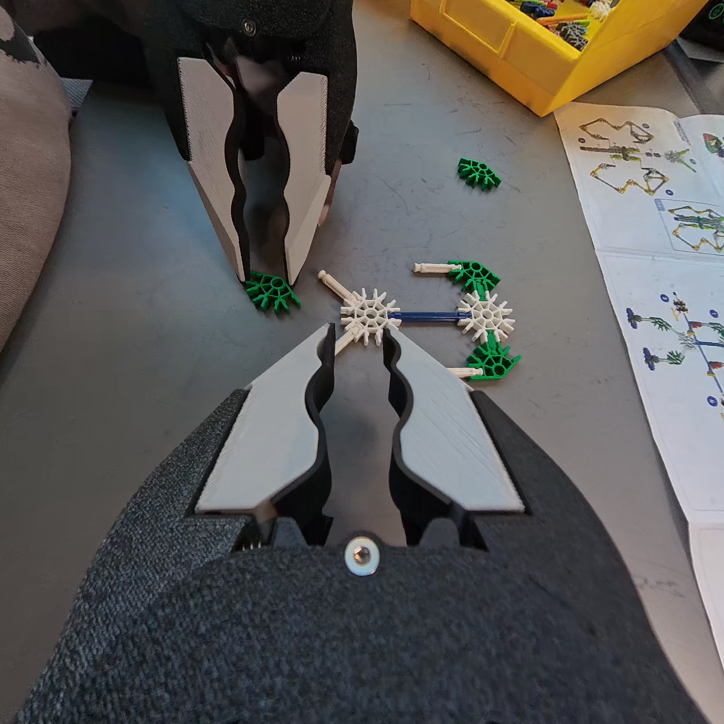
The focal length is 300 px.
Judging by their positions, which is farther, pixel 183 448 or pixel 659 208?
pixel 659 208

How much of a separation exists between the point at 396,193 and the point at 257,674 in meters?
0.262

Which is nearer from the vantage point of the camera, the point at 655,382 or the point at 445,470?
the point at 445,470

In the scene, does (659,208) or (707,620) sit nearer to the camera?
(707,620)

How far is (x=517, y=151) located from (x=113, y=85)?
0.336 metres

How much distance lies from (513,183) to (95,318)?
12.37 inches

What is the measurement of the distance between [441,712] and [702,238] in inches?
14.77

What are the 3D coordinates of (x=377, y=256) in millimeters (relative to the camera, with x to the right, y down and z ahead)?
(11, -73, 210)

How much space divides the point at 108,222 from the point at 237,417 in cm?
20.0

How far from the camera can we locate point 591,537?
58 mm

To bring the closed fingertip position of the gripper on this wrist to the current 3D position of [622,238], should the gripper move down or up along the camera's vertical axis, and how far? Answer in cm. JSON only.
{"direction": "up", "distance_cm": 8.5}

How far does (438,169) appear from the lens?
0.248 meters

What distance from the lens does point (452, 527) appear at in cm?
6.0

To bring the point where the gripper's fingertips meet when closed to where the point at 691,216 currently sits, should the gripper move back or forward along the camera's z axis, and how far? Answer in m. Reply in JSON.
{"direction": "forward", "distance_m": 0.106}

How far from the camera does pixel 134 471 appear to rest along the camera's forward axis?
0.485ft

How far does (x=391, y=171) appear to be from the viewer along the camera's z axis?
24.1cm

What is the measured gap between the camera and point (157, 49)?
0.137m

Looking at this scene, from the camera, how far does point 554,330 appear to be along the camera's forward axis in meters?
0.205

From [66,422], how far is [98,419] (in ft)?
0.046

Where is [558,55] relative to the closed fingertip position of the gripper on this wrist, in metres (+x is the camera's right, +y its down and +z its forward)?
(0.155, -0.227, 0.087)

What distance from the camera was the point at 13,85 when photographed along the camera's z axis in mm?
168

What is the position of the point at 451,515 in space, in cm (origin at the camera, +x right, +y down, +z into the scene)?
(1.9, 3.2, 6.4)

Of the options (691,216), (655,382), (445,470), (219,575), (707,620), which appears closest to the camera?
(219,575)

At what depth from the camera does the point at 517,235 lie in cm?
23.2

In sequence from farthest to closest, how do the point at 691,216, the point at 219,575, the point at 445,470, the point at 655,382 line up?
the point at 691,216 > the point at 655,382 > the point at 445,470 > the point at 219,575

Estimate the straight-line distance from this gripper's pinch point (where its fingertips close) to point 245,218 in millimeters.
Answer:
129

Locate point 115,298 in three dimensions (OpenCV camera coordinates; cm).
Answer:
(-14.5, -3.7, 17.8)
